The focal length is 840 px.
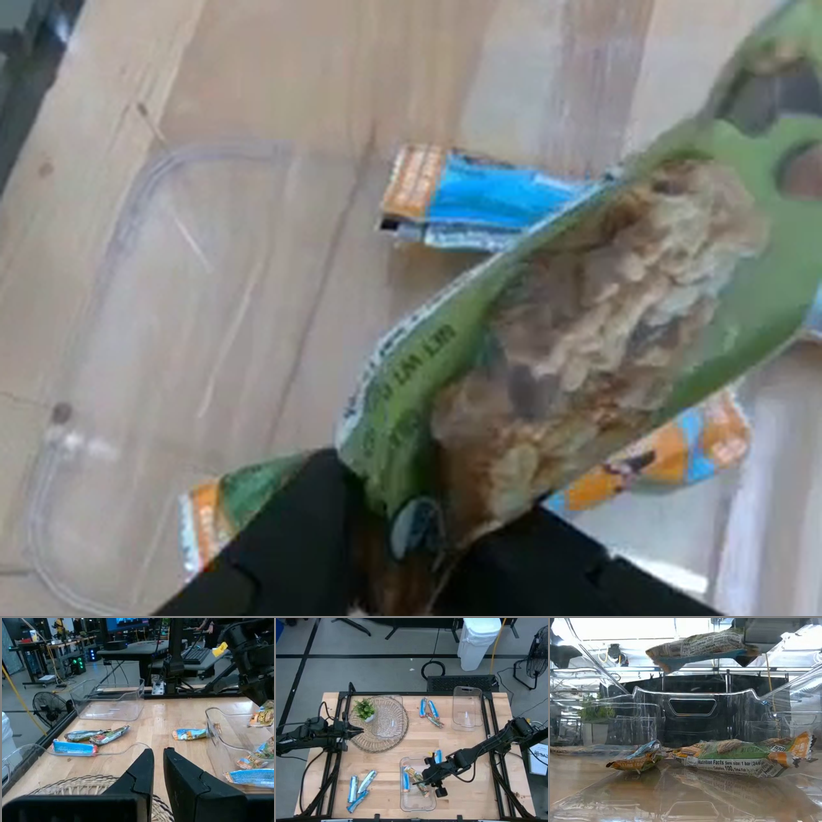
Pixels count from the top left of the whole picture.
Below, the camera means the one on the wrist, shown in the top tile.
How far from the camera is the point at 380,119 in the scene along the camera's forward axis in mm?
268

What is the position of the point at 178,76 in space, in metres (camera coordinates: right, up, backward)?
(-0.078, 0.078, -0.275)

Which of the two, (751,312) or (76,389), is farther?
(76,389)

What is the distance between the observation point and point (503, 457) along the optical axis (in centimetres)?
8.4

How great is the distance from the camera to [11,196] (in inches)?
9.85

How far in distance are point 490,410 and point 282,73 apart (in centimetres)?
21.8

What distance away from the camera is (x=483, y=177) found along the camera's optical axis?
0.733 ft

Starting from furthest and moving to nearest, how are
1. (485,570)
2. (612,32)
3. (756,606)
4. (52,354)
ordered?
(612,32)
(52,354)
(756,606)
(485,570)

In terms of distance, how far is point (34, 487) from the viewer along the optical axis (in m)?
0.217

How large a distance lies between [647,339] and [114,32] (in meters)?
0.257

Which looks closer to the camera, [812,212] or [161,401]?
[812,212]

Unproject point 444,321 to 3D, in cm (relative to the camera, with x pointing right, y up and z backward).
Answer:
(0.3, -0.1, -8.9)

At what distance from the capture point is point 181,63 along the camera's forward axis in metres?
0.277

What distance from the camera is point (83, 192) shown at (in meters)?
0.251

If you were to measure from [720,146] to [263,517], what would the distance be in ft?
0.184

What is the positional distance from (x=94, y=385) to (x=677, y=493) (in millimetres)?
156

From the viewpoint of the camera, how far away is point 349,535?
0.274 ft

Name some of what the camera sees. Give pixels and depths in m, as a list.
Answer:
- green-and-orange granola bar [689,259]: 0.081 m
